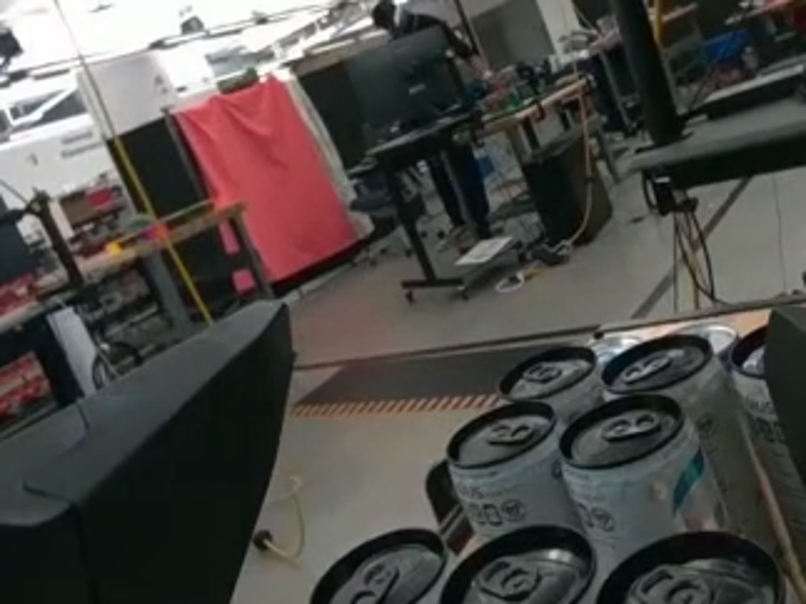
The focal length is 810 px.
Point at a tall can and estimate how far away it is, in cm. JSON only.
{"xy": [502, 455], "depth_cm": 34.8}
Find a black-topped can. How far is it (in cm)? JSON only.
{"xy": [375, 597], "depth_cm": 28.3}
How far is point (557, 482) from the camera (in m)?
0.343
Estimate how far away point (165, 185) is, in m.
4.974
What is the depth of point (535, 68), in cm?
517.0
